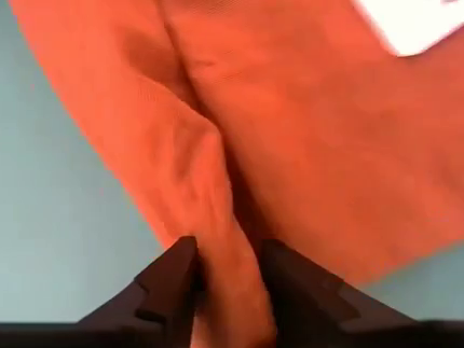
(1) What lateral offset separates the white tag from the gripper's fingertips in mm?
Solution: 59 mm right
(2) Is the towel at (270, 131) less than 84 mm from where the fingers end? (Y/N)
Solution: Y
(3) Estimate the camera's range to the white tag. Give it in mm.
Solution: 108 mm
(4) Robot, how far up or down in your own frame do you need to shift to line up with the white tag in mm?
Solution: 68 mm up
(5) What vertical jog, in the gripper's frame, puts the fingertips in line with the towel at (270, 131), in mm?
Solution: 33 mm up
